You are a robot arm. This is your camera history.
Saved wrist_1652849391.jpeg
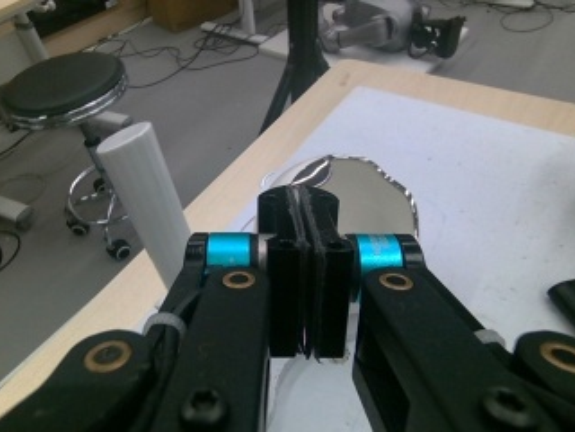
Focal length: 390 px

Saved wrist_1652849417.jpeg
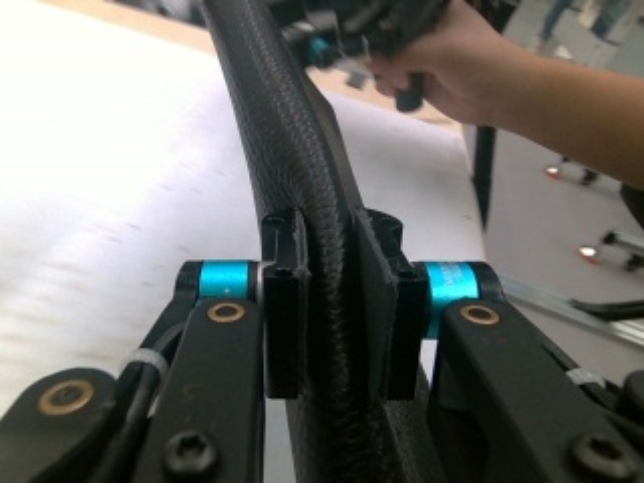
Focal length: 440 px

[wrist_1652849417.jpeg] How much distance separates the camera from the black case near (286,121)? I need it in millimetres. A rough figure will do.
134 millimeters.
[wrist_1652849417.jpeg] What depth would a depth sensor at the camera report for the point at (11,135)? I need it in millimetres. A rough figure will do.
Estimated at 276 millimeters.
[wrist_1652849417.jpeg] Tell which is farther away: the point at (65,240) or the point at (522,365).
The point at (65,240).
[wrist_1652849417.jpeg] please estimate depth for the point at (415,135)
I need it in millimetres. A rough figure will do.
The camera is 440 millimeters from the point at (415,135).
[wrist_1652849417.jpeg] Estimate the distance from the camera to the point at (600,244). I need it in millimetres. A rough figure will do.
1821 millimeters, roughly.
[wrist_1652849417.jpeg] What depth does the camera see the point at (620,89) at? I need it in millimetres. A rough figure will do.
321 millimeters.
